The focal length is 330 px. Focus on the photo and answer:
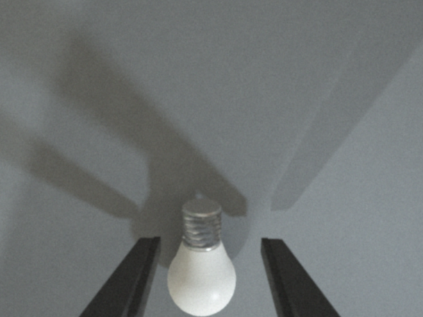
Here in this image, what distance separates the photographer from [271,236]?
13.2 centimetres

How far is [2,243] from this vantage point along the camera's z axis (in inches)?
5.10

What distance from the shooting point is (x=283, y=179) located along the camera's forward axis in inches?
4.91

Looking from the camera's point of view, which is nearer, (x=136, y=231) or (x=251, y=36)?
(x=251, y=36)

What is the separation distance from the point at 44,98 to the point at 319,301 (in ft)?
0.35

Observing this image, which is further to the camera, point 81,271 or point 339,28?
point 81,271

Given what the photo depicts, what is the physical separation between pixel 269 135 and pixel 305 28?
38 millimetres

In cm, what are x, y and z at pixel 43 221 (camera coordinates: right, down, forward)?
(-6.6, 2.5, 12.7)

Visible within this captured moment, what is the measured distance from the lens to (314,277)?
13.8 cm

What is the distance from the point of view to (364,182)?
126 millimetres

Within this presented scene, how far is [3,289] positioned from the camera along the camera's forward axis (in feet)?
0.45

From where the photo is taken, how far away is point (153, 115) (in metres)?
0.12

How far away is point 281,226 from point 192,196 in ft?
0.12

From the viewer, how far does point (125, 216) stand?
12.8 centimetres

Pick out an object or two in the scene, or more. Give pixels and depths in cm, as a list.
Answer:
- bulb (201, 261): 11.0 cm
- tray (215, 125): 11.8 cm

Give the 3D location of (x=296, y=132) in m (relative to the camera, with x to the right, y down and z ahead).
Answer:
(0.031, -0.009, 0.120)

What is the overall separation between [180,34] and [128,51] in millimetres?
19
